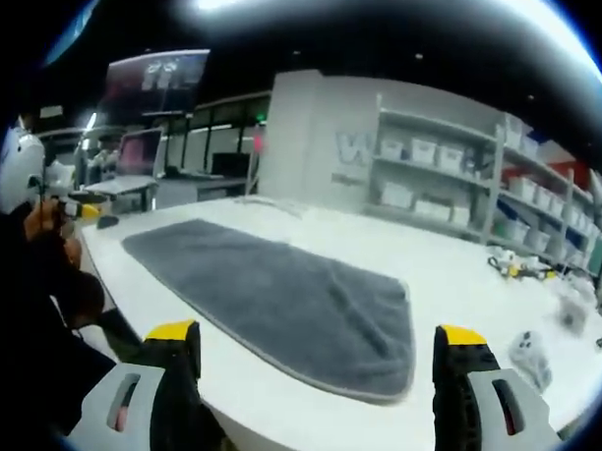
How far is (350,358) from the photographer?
0.220m

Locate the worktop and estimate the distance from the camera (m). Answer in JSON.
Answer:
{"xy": [456, 282], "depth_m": 0.448}

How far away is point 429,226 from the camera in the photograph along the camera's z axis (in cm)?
242.2

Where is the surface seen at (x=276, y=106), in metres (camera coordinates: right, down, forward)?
(-0.390, -1.848, 2.862)

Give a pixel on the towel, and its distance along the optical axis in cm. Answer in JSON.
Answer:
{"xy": [279, 298], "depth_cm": 33.7}

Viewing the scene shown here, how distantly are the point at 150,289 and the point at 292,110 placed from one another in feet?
10.152

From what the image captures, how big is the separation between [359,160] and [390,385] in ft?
9.479

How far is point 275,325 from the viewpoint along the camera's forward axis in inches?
10.70

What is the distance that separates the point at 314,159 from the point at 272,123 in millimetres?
873

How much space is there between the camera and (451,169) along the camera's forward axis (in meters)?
1.760

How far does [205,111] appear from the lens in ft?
13.941

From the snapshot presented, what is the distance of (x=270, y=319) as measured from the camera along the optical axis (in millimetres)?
281

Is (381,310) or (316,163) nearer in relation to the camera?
(381,310)

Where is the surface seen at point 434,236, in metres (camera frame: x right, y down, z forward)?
(0.712, 0.053, 0.960)

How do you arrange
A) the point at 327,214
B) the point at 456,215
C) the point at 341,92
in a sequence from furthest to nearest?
the point at 341,92 > the point at 456,215 > the point at 327,214

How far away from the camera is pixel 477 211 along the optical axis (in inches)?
85.05

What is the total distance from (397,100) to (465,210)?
1.765 metres

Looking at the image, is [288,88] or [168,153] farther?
[168,153]

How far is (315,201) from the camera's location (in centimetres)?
310.3
